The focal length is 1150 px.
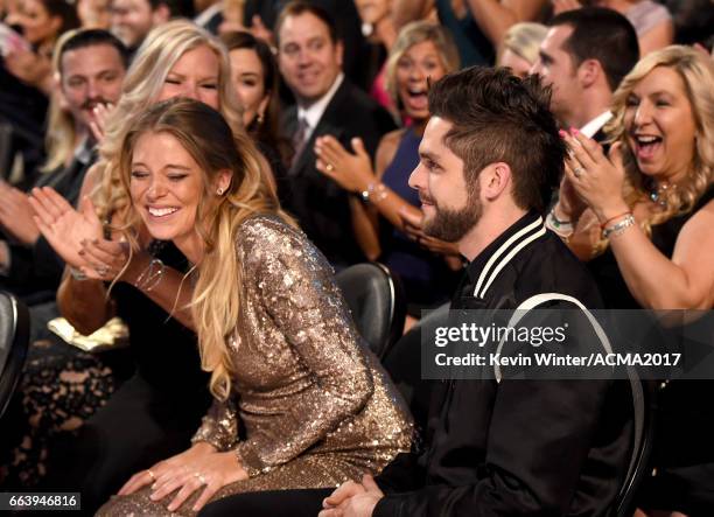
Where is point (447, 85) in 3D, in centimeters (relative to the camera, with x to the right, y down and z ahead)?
(20, -38, 254)

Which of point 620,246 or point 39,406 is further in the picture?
point 39,406

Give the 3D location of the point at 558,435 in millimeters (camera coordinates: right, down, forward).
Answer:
(372, 327, 2127)

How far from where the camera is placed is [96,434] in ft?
11.6

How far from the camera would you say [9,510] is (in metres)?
3.48

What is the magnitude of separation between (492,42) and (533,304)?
3167mm

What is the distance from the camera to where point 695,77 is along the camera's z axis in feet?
11.6

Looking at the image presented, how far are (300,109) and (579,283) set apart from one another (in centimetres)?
325

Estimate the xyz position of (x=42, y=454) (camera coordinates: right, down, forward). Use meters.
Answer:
(-1.10, 0.69, 4.04)

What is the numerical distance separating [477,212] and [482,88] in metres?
0.27

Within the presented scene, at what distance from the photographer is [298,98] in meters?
5.45

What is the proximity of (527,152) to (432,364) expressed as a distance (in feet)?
2.59

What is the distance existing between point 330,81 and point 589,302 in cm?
317

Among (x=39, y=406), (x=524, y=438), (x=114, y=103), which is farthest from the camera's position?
(x=114, y=103)

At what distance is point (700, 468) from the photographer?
122 inches

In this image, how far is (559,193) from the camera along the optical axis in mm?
3793

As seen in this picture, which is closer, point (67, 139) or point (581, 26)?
point (581, 26)

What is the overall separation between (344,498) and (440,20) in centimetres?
347

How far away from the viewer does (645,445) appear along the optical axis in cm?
233

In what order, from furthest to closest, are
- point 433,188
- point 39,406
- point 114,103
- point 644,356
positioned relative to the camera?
1. point 114,103
2. point 39,406
3. point 644,356
4. point 433,188

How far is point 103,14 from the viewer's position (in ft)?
24.6

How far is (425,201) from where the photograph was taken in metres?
2.56

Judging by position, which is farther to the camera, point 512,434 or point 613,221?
point 613,221
